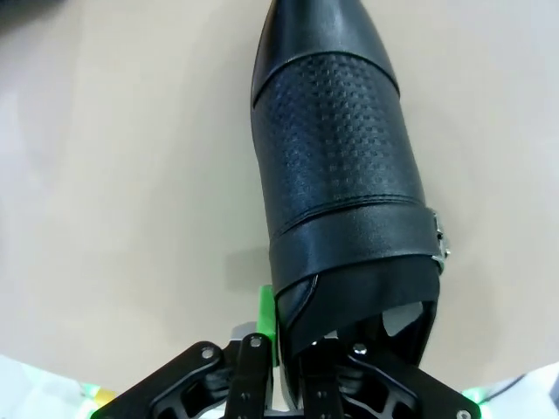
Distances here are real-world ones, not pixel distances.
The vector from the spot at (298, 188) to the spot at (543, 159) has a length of 22.3 cm.
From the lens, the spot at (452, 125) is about 19.3 cm away.
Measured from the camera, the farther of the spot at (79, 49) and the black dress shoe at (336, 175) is the spot at (79, 49).
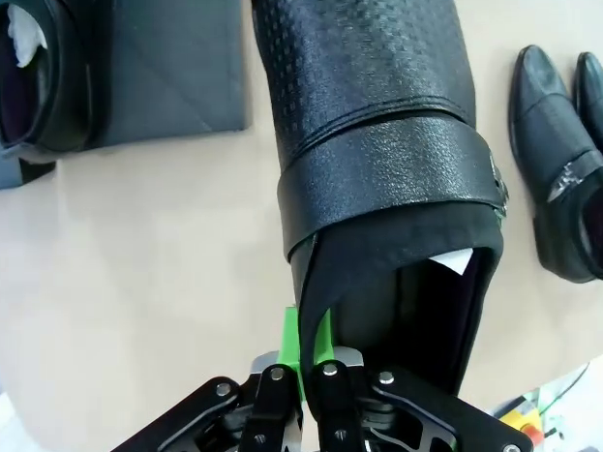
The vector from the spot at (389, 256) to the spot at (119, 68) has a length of 27.5 cm.
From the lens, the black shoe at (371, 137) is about 9.1 cm away.
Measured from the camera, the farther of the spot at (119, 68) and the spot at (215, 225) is the spot at (215, 225).
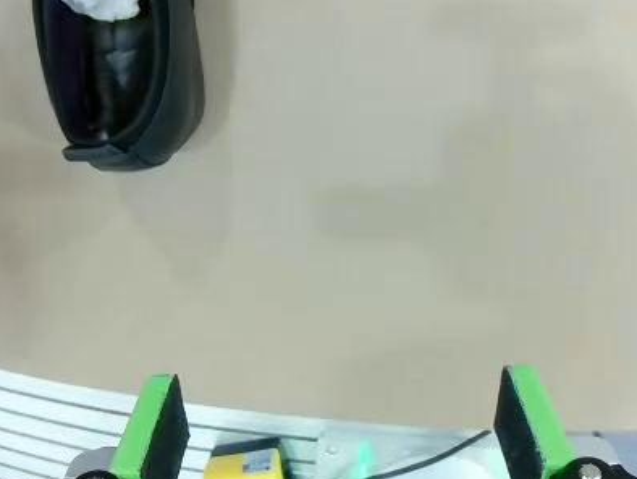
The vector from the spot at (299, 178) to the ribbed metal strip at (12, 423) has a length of 48.8 cm.
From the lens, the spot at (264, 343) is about 37.5 cm away.
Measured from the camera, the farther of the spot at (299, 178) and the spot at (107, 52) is the spot at (299, 178).
